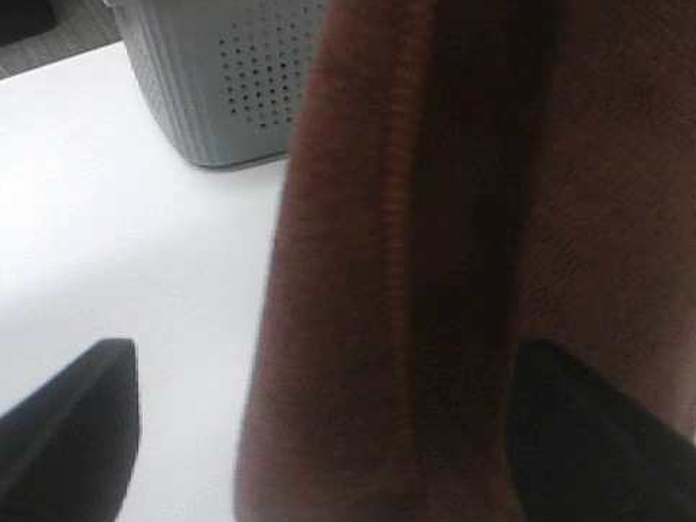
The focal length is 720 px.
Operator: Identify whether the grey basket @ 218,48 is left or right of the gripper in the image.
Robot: left
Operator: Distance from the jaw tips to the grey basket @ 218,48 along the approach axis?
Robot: 0.292 m
